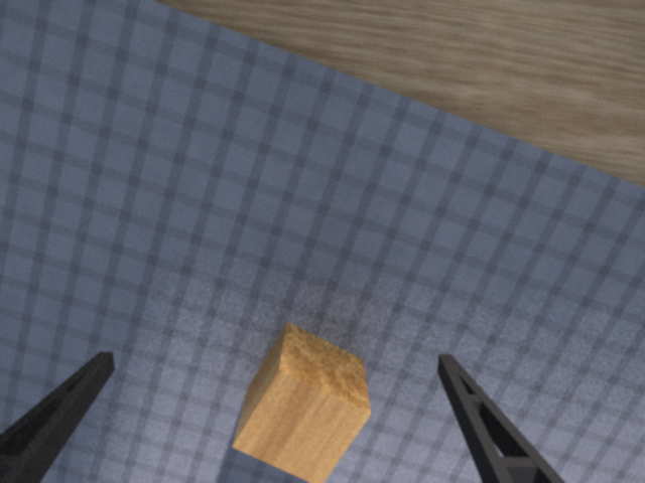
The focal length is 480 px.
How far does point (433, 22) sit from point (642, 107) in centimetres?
9.9

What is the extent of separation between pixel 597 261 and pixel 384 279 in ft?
0.331

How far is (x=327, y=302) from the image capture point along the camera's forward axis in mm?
237

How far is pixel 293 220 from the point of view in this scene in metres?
0.225

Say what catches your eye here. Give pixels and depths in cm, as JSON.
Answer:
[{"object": "block", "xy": [303, 406], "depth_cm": 20.3}]

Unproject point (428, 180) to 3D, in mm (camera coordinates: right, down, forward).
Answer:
(48, -28, 219)

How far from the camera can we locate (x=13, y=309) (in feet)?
0.785

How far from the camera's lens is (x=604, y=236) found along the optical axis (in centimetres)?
22.6

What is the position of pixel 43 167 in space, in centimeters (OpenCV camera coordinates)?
(-12.6, -3.3, 21.8)

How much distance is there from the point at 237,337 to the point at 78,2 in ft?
0.536

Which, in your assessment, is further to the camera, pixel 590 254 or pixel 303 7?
pixel 590 254

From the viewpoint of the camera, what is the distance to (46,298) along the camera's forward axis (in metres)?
0.237

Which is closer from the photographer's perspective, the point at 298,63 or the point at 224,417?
the point at 298,63

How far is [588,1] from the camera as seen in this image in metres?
0.200

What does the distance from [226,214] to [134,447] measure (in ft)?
0.466

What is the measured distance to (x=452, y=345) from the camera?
244mm

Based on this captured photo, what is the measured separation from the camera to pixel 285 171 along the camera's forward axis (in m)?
0.218

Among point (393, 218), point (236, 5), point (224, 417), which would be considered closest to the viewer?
point (236, 5)
